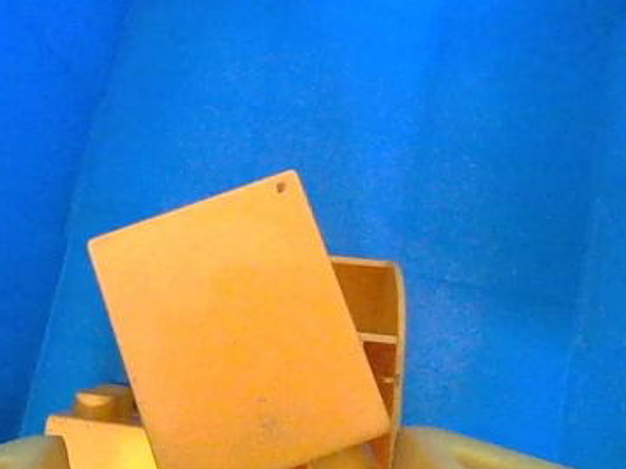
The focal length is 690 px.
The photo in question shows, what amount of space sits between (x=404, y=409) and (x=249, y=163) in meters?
0.070

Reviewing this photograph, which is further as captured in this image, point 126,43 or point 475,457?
point 126,43

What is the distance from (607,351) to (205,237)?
105 millimetres

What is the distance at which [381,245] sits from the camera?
173 mm

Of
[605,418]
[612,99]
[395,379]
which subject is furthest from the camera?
[612,99]

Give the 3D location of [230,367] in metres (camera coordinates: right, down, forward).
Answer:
(-0.011, 0.018, 0.093)

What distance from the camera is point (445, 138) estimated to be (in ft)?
0.582

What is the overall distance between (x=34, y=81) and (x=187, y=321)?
0.071 metres

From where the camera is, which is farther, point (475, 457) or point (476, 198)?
point (476, 198)

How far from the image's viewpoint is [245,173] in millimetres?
174

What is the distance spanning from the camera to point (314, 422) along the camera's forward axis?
0.094 meters

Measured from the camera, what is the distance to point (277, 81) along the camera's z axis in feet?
0.584

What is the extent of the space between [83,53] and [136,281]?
8.6 cm

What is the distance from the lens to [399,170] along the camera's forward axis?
6.92 inches

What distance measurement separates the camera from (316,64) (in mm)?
179

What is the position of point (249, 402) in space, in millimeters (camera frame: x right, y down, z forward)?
(-9, 23, 93)

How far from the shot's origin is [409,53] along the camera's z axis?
180 mm

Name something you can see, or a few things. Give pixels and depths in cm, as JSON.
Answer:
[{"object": "tilted orange lego", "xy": [231, 330], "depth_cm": 9.4}]
